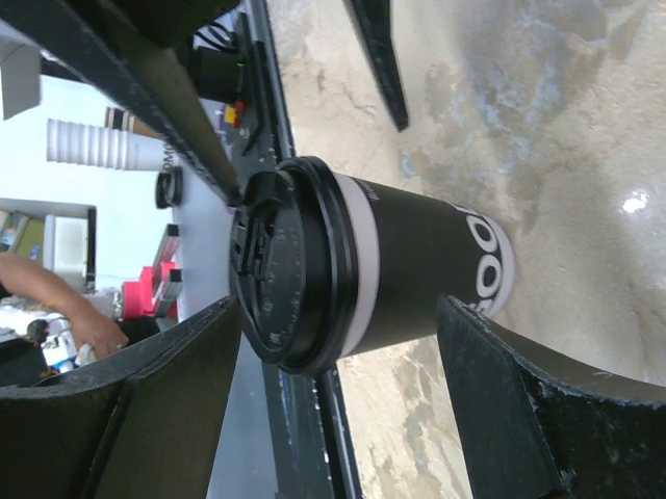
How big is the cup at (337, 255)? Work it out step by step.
Actual size ≈ 12.1 cm
Opposite edges: (232, 290), (472, 211)
Apparent size = √((472 − 232)² + (290 − 211)²) = 253 px
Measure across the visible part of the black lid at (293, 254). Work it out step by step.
Actual size ≈ 8.0 cm
Opposite edges: (293, 160), (293, 371)
Apparent size = 371 − 160 = 211 px
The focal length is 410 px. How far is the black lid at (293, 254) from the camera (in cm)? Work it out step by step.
Distance from the camera = focal length × actual size ÷ apparent size = 410 × 8.0 ÷ 211 = 15.5 cm
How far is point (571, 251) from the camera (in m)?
0.180
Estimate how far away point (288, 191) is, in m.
0.146
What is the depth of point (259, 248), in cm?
17.1
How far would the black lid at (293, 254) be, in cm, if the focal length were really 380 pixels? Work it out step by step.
Distance from the camera = focal length × actual size ÷ apparent size = 380 × 8.0 ÷ 211 = 14.4 cm
